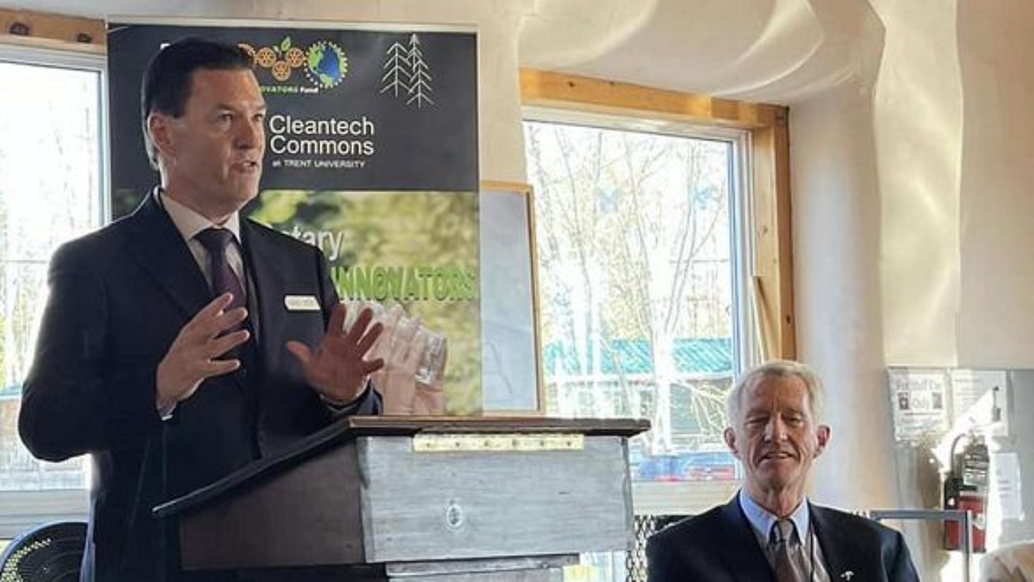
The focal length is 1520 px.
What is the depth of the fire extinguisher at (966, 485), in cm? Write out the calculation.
Edge pixels: (967, 434), (961, 549)
Real size ≈ 35.8 cm
Size in the image = √((967 − 961)² + (549 − 434)²) = 115 px
Depth = focal length × real size / size in the image = 1520 × 35.8 / 115 = 473.2 cm
